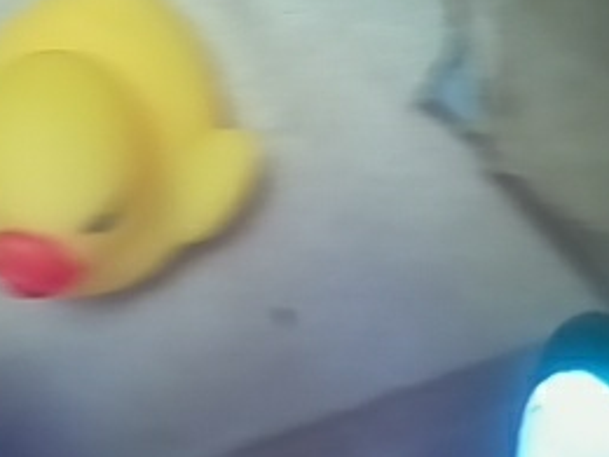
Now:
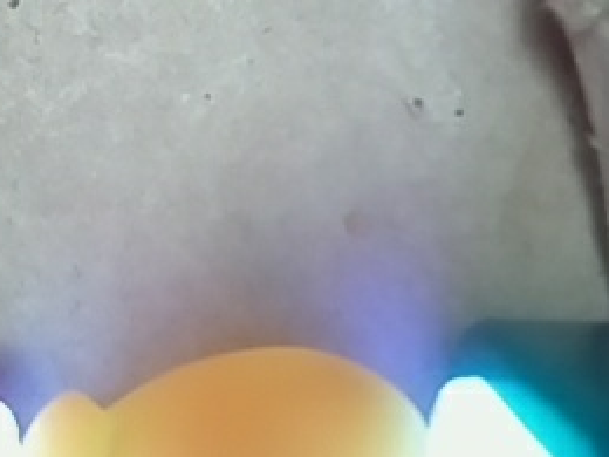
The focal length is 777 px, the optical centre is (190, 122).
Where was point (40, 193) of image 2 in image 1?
out of view
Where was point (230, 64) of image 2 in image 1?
out of view
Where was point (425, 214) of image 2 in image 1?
out of view
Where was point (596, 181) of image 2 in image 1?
out of view
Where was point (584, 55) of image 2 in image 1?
out of view
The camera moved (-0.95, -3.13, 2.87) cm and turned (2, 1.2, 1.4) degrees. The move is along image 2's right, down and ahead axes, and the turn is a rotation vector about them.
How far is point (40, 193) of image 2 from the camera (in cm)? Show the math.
In image 1: out of view, so can't triangulate
Estimated depth ~ 6.4 cm
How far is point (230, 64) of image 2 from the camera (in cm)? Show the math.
In image 1: out of view, so can't triangulate
Estimated depth ~ 6.6 cm
